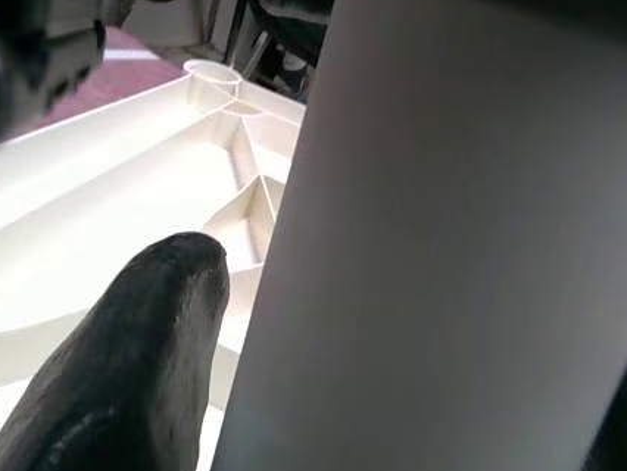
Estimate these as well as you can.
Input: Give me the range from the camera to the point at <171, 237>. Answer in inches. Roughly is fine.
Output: 4 in.
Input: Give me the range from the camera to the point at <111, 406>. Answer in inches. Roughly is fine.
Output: 2 in.
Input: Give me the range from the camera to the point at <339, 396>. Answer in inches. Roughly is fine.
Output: 2 in.
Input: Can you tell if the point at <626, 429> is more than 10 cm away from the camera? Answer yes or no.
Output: No.
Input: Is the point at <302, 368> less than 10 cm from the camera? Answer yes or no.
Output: Yes.
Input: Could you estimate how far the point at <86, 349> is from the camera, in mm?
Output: 63 mm.
